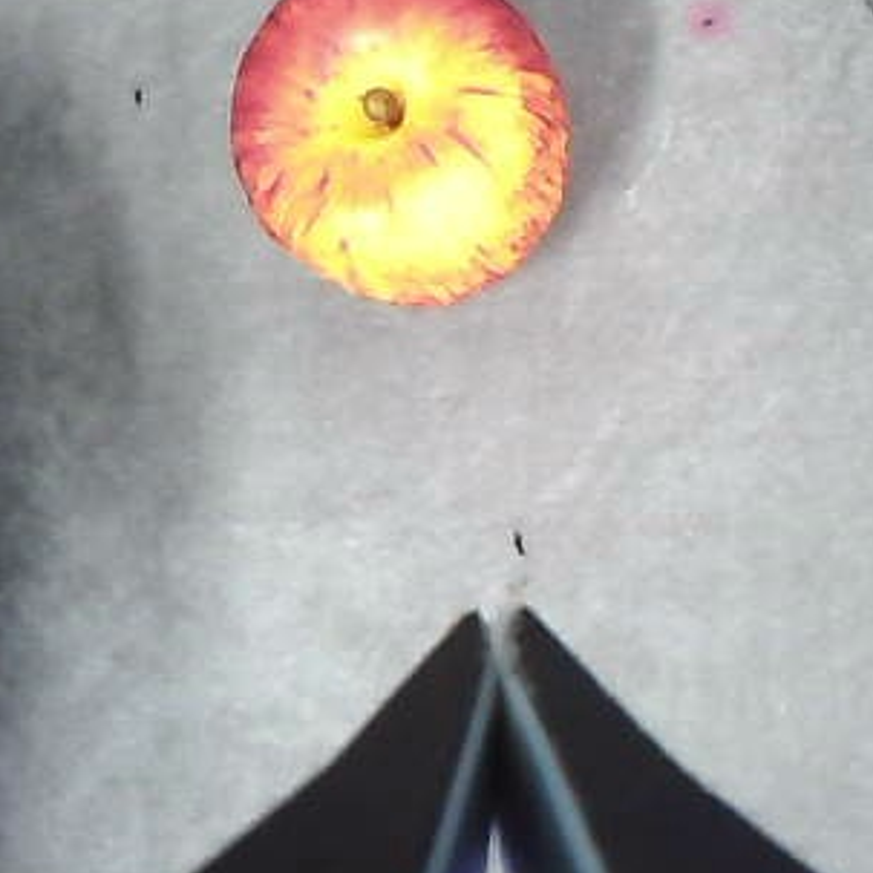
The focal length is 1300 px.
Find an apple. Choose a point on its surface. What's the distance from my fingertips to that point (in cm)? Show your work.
Where the fingertips would meet: pixel (502, 644), depth ≈ 13.4 cm
Apple: pixel (401, 122), depth ≈ 26.8 cm
Ahead = object depth - fingertip depth = 26.8 - 13.4 = 13.4 cm
Right of the fingertips ≈ -2.1 cm
Down from the fingertips ≈ -8.2 cm
Total distance = √(ahead² + right² + down²) = √(13.4² + (-2.1)² + (-8.2)²) = 15.8 cm
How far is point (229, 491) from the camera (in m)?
0.347
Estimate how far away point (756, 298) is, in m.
0.302
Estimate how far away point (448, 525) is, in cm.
32.6
